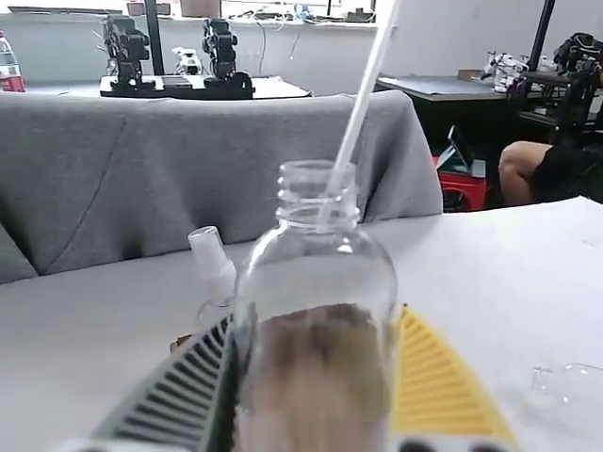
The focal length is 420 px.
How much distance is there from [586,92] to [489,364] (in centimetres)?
126.9

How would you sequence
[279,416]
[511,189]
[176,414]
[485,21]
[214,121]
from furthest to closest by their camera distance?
1. [485,21]
2. [511,189]
3. [214,121]
4. [279,416]
5. [176,414]

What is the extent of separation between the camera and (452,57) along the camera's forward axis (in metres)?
2.299

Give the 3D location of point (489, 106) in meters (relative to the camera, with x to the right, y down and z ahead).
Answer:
(0.774, -0.500, 1.766)

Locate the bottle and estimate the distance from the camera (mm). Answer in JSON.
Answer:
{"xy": [317, 310], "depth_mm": 98}

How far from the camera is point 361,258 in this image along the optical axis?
9.8 centimetres

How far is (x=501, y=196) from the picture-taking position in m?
1.422

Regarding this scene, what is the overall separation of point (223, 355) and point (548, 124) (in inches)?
62.18

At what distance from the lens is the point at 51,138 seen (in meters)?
0.392

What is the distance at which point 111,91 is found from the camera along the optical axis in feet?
3.376

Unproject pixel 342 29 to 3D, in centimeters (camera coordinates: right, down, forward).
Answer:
(19.5, -95.9, 206.5)

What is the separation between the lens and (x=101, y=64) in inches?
71.93

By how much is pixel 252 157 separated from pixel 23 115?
0.212 m

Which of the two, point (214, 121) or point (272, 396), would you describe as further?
point (214, 121)

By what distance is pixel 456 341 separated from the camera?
0.383 meters

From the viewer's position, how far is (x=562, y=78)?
4.507ft

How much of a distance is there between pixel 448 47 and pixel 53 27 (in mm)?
1876

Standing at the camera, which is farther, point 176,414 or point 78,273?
point 78,273
